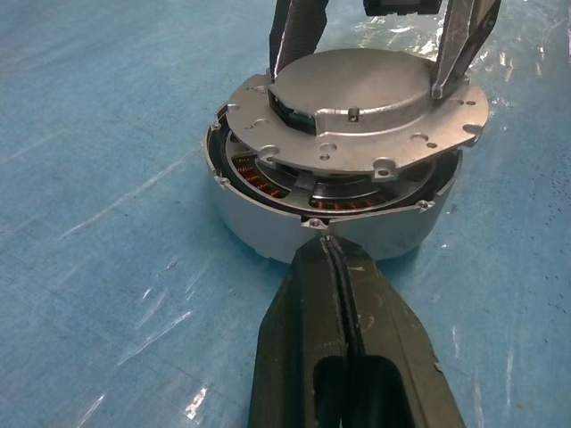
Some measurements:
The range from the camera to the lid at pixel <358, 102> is 10.4 cm.
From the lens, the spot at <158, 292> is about 12.3 cm away.
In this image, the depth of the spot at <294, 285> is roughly 7.6 cm.
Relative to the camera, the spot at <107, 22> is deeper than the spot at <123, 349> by 14.2 cm.
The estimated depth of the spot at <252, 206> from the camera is 10.7 cm.
